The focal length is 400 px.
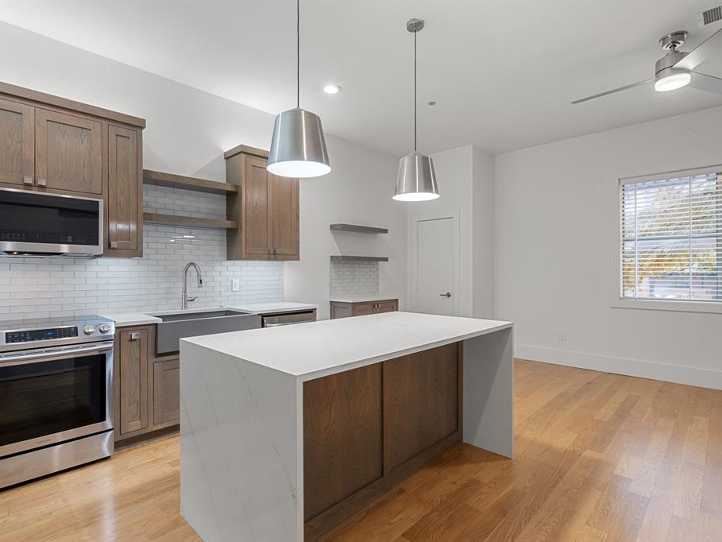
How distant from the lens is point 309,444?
189 cm

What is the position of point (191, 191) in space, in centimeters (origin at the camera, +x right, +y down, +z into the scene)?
(-156, -73, 364)

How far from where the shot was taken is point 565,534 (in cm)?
192

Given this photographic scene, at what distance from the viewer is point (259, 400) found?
1.49 meters

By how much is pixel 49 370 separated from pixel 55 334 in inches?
8.9

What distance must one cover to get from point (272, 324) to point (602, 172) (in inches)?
172

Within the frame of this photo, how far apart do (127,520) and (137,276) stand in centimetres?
192

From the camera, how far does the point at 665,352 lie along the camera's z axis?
465 cm

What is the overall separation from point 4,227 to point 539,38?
12.6 ft

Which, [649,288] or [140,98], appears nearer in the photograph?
[140,98]

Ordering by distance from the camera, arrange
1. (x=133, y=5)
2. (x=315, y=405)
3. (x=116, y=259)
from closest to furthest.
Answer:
(x=315, y=405), (x=133, y=5), (x=116, y=259)

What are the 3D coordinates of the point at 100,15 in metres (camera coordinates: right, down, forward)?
(-1.73, -1.69, 2.61)

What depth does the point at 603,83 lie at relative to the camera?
3769mm

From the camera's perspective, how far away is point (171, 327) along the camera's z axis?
2.91 m

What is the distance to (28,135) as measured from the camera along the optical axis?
2.48m

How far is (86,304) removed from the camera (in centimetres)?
301

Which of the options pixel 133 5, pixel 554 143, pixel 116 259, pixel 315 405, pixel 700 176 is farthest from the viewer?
pixel 554 143

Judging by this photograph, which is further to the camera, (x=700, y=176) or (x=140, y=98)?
(x=700, y=176)

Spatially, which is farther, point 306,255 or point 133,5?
point 306,255

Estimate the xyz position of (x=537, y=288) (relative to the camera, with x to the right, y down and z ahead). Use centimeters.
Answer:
(242, 25, 561)

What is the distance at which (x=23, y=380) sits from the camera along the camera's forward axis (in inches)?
90.7

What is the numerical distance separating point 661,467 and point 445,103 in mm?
3485

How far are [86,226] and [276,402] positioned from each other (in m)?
2.18
